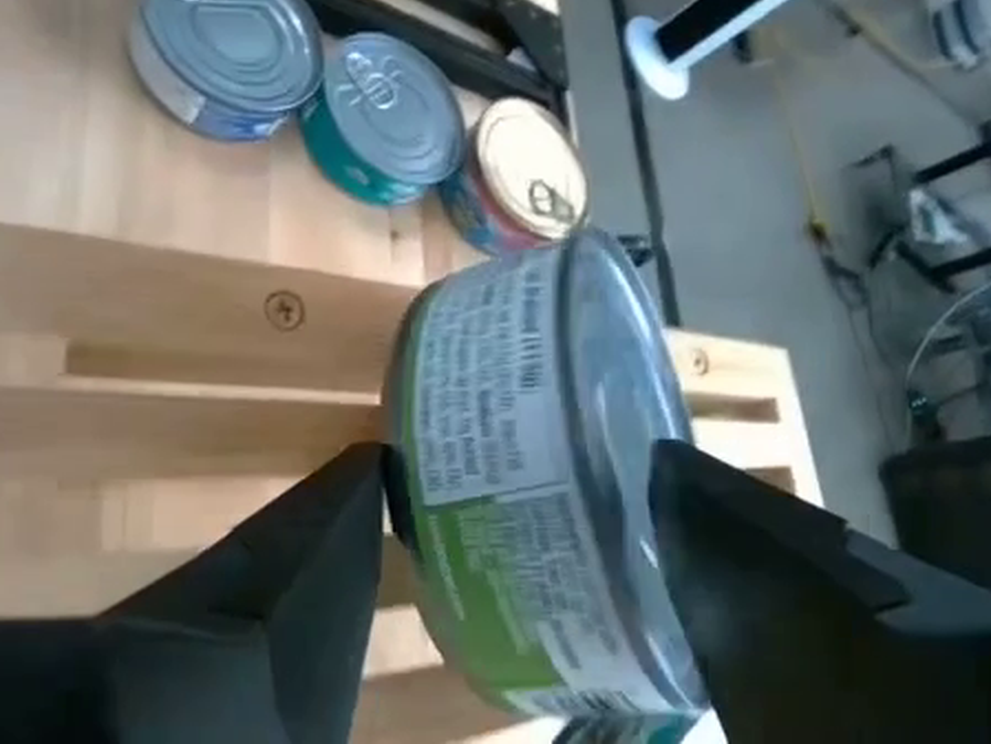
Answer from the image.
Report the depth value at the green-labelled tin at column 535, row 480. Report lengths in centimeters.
9.4 cm

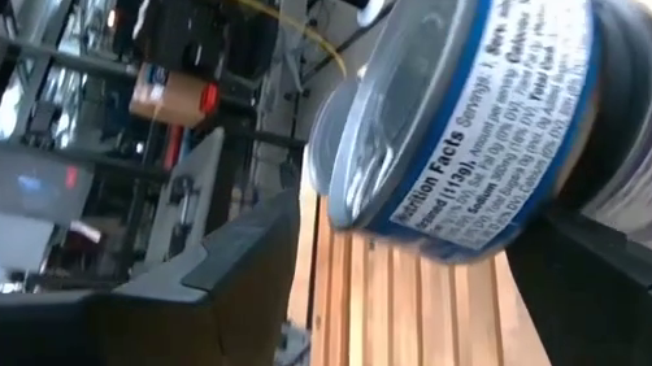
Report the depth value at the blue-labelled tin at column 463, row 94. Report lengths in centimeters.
7.9 cm

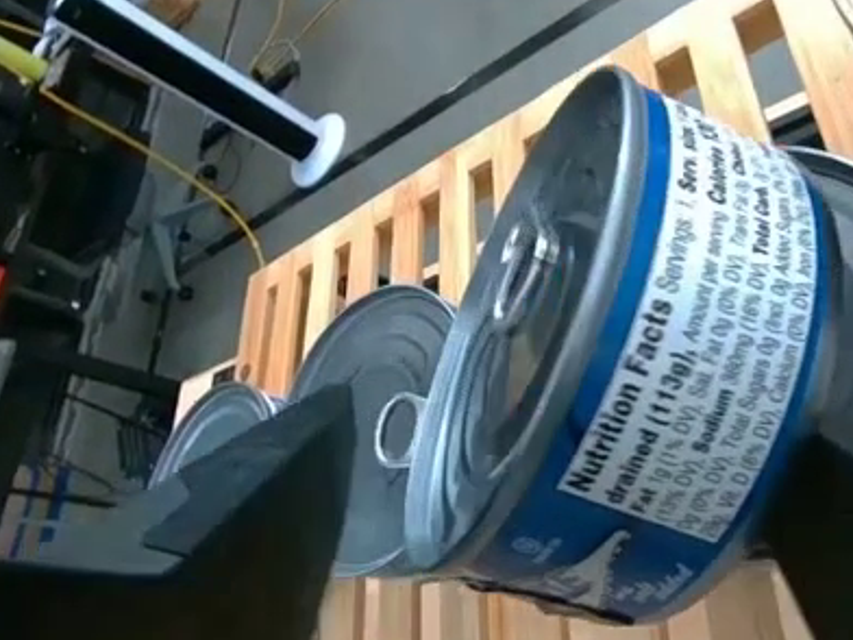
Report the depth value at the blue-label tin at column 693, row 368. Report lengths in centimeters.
8.1 cm

